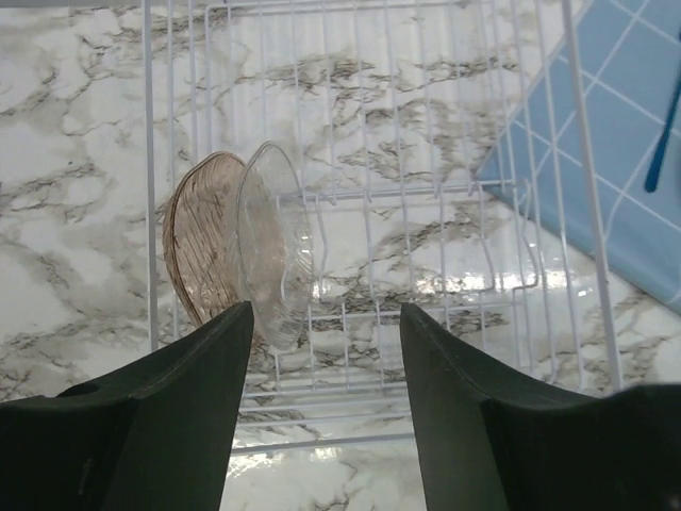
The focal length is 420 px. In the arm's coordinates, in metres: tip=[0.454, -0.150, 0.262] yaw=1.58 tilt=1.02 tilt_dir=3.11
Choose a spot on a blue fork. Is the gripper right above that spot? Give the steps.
Blue fork: at (658, 159)
Where the gripper would land: (323, 317)
Gap right in the image ≈ 0.326 m
Gap up in the image ≈ 0.151 m
Image right, in the arm's axes = (cos(yaw), sin(yaw)) = (cos(1.58), sin(1.58)) = (-0.009, 1.000)
Image up, in the arm's axes = (-sin(yaw), cos(yaw)) = (-1.000, -0.009)
Move = gap right × image right + gap up × image up = 0.326 × (-0.009, 1.000) + 0.151 × (-1.000, -0.009) = (-0.154, 0.325) m
New position = tip + move = (0.454, -0.150) + (-0.154, 0.325) = (0.300, 0.175) m
Length of the move = √((-0.154)² + 0.325²) = 0.360 m
Lined up (within 0.02 m)? 0.360 ≥ 0.02, so no
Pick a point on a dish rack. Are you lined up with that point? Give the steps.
Dish rack: at (386, 98)
Where the gripper would land: (323, 317)
Gap right in the image ≈ 0.062 m
Gap up in the image ≈ 0.212 m
Image right, in the arm's axes = (cos(yaw), sin(yaw)) = (cos(1.58), sin(1.58)) = (-0.009, 1.000)
Image up, in the arm's axes = (-sin(yaw), cos(yaw)) = (-1.000, -0.009)
Move = gap right × image right + gap up × image up = 0.062 × (-0.009, 1.000) + 0.212 × (-1.000, -0.009) = (-0.213, 0.060) m
New position = tip + move = (0.454, -0.150) + (-0.213, 0.060) = (0.241, -0.090) m
Length of the move = √((-0.213)² + 0.060²) = 0.221 m
Lined up (within 0.02 m)? 0.221 ≥ 0.02, so no
